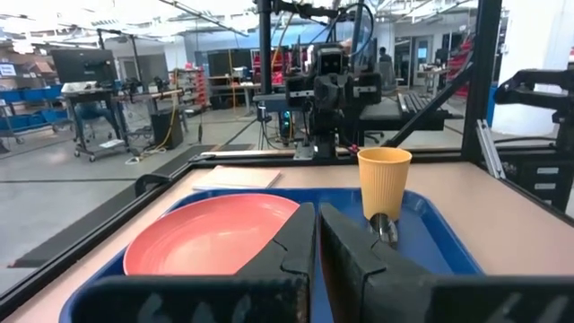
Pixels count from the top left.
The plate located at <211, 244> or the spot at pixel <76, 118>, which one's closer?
The plate located at <211, 244>.
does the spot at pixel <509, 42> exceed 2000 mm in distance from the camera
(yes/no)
Yes.
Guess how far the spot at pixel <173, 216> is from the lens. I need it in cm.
47.0 cm.
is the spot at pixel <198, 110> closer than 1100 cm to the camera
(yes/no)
Yes.
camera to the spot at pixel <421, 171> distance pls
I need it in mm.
675 mm.
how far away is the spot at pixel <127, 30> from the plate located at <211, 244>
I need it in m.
5.696 m.
